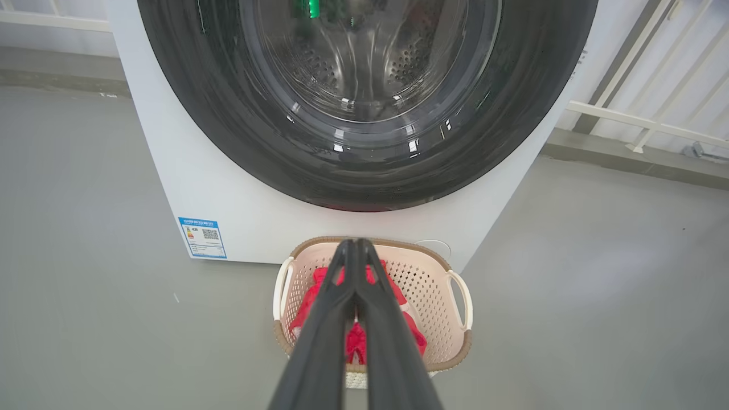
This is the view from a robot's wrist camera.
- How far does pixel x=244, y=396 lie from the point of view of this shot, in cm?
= 42.2
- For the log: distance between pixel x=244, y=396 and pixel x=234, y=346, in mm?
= 84
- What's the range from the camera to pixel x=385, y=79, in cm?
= 41.1
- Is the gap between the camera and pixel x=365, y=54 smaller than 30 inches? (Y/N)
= Y
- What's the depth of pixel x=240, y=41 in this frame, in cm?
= 33.0
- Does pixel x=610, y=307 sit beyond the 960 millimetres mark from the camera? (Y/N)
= N
